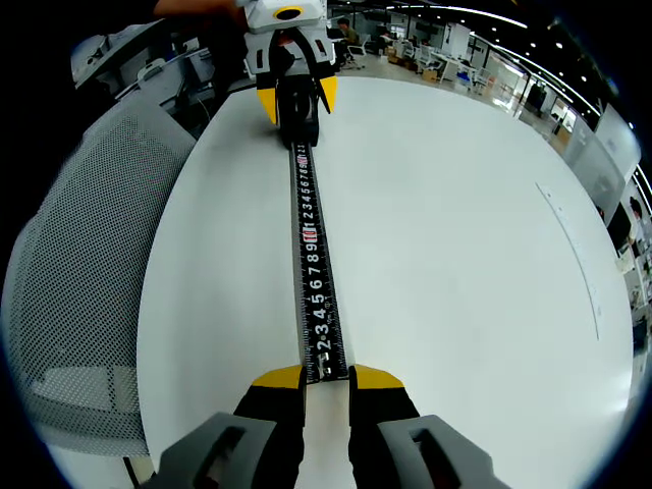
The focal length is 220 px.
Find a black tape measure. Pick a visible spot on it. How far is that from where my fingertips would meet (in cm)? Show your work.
Where the fingertips would meet: pixel (336, 356), depth ≈ 12.5 cm
Black tape measure: pixel (324, 359), depth ≈ 11.8 cm
Forward = object depth - fingertip depth = 11.8 - 12.5 = -0.7 cm
Right of the fingertips ≈ -0.7 cm
Down from the fingertips ≈ -0.2 cm
Total distance = sqrt(forward^2 + right^2 + down^2) = sqrt((-0.7)^2 + (-0.7)^2 + (-0.2)^2) = 1.0 cm
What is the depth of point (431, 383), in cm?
11.7
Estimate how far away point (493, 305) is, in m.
0.139
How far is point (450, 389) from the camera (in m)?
0.113
